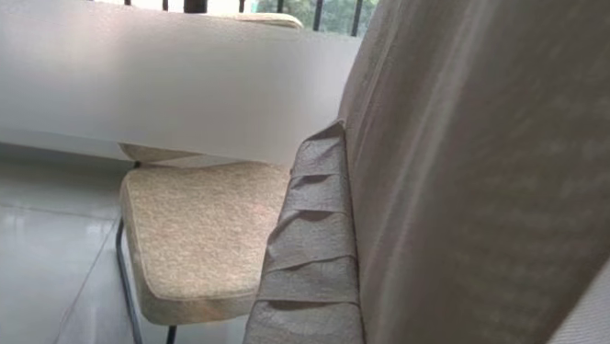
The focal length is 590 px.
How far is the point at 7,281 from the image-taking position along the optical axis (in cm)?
168.8

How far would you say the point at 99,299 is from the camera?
5.522 feet

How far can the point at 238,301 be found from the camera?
127.7 centimetres

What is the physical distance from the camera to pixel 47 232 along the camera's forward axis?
1.870 meters

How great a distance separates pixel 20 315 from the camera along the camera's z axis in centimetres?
160.7

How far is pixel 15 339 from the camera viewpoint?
1.541 meters
